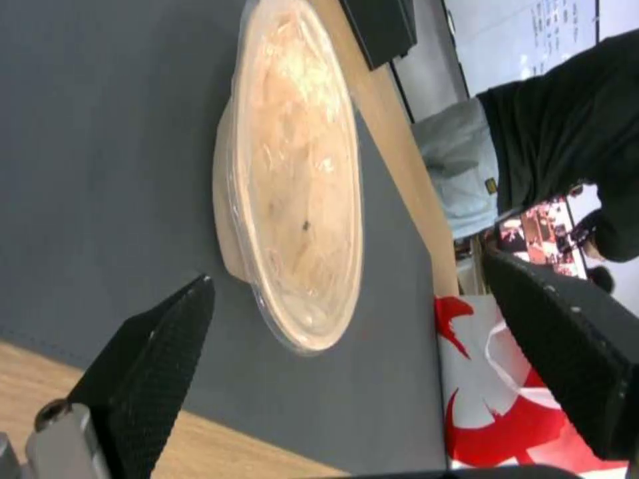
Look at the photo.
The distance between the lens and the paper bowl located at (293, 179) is 26.5cm.
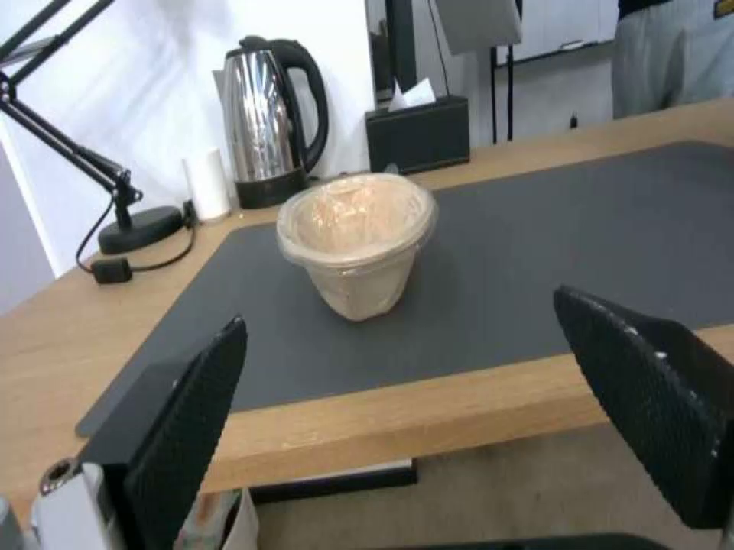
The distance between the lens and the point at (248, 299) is 40.3cm.
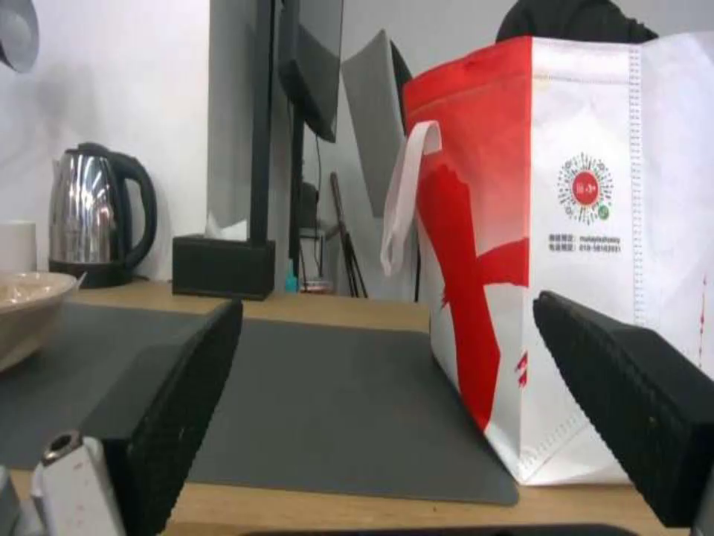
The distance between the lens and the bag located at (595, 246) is 29.5cm.
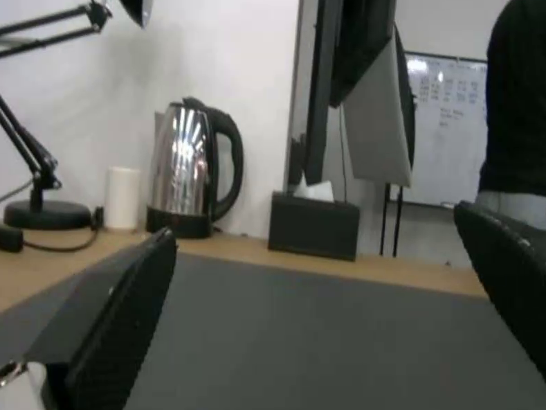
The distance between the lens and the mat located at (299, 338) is 35.6cm.
